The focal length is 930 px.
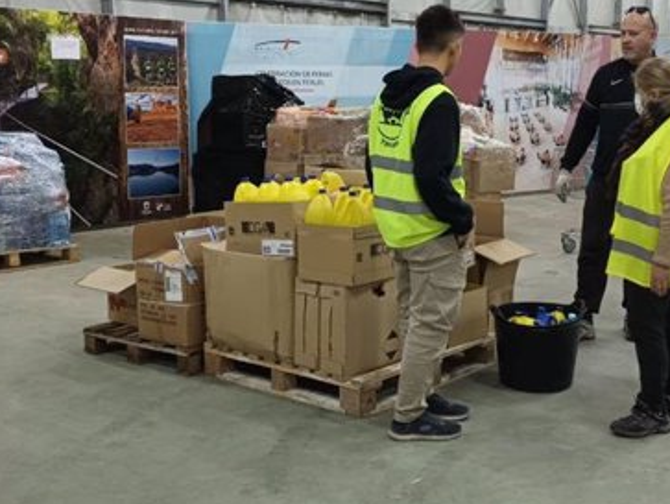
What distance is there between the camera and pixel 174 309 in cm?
465

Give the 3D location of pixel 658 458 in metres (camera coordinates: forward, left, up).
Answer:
(3.52, -1.24, -0.79)

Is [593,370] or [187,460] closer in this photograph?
[187,460]

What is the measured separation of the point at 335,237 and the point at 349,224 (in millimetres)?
83

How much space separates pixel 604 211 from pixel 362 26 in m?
7.59

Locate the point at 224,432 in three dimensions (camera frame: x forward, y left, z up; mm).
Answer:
(3839, 451, -740)

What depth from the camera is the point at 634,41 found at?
4.62m

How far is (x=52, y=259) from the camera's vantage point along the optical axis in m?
7.63

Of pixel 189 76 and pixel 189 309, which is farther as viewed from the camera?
pixel 189 76

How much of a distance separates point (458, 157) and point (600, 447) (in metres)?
1.27

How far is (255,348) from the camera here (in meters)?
4.38

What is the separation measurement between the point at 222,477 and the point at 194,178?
6.54 meters

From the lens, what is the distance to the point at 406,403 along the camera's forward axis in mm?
3720

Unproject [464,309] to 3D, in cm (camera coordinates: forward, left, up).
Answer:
(456, -64, -28)

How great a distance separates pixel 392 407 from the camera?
13.5ft

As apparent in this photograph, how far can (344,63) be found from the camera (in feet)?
35.6

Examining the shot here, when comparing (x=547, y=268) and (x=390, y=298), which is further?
(x=547, y=268)

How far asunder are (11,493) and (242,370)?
150cm

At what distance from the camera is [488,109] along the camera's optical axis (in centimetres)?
1217

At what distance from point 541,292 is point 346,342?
285 centimetres

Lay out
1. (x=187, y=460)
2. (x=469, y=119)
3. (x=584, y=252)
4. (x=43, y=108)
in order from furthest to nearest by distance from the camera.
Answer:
1. (x=43, y=108)
2. (x=469, y=119)
3. (x=584, y=252)
4. (x=187, y=460)

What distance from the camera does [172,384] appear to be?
176 inches

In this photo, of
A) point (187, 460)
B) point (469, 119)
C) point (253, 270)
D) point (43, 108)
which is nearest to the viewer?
point (187, 460)
